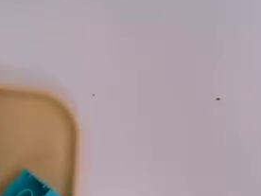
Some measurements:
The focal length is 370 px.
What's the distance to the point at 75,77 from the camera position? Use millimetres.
Roughly 291 millimetres.

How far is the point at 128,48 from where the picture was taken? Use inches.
Roughly 12.3 inches.

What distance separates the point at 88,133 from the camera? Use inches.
Roughly 11.1 inches.

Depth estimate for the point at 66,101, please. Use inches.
Roughly 11.2 inches.

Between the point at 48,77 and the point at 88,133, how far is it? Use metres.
Roughly 0.053 metres.

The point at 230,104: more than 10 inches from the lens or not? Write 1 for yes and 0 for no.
1

